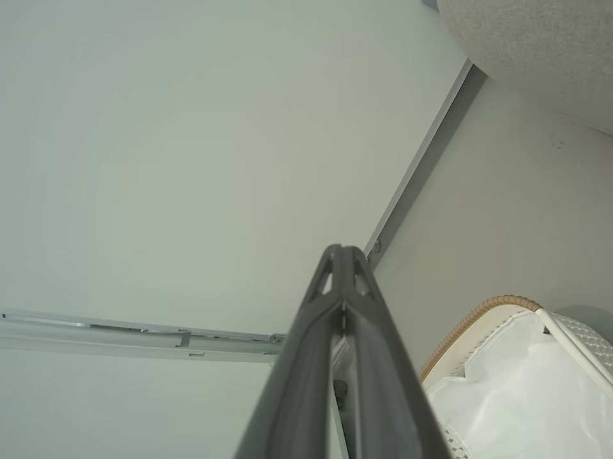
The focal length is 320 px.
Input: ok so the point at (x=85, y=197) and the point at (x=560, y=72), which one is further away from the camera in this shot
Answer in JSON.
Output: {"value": "point at (x=85, y=197)"}
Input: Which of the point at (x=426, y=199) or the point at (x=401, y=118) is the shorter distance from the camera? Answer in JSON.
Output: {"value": "point at (x=401, y=118)"}
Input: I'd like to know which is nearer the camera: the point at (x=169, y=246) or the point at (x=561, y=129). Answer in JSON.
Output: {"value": "point at (x=561, y=129)"}
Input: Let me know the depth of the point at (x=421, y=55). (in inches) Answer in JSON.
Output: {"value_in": 23.5}
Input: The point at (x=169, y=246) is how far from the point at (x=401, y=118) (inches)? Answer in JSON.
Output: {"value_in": 23.9}
